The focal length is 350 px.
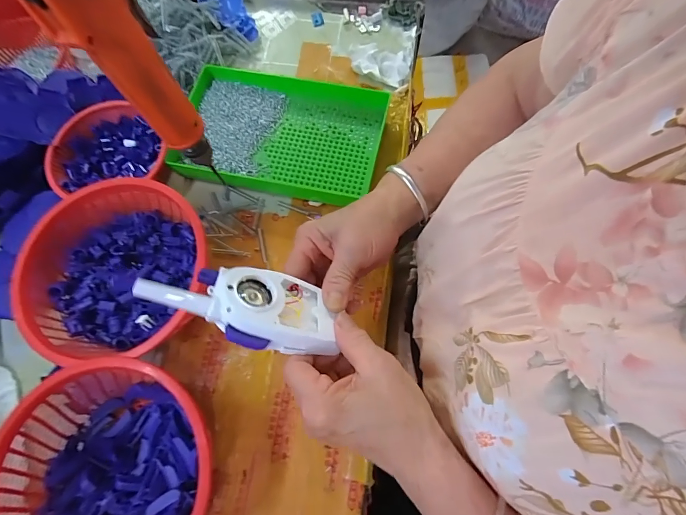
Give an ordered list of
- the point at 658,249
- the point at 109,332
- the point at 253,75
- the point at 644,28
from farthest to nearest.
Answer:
the point at 253,75
the point at 109,332
the point at 644,28
the point at 658,249

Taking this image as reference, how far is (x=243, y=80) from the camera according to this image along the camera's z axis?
0.46m

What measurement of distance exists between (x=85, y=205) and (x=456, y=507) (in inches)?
16.68

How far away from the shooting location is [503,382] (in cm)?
20.3

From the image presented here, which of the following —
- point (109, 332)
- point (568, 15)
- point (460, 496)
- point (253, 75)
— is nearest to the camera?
point (460, 496)

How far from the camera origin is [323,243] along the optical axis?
1.013ft

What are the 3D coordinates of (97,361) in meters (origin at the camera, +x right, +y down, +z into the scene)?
(-0.211, 0.089, 0.302)

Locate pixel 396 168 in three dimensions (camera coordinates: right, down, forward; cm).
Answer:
(5.2, -8.6, 33.9)

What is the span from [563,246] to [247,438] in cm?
32.2

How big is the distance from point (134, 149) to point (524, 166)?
0.44m

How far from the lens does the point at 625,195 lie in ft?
0.57

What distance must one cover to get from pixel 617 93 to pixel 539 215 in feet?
0.24

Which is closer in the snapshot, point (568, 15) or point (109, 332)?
point (568, 15)

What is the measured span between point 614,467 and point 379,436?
120 millimetres

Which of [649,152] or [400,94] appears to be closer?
[649,152]

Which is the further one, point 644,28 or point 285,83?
point 285,83

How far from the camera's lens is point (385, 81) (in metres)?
0.47

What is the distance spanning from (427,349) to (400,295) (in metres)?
0.10

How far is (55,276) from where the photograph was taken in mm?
366

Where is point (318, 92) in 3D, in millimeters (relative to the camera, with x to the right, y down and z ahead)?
(-31, -206, 439)

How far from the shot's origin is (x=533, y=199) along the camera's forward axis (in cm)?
21.1

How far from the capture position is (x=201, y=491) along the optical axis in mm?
267

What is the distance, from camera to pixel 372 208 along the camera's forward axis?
31.3 cm
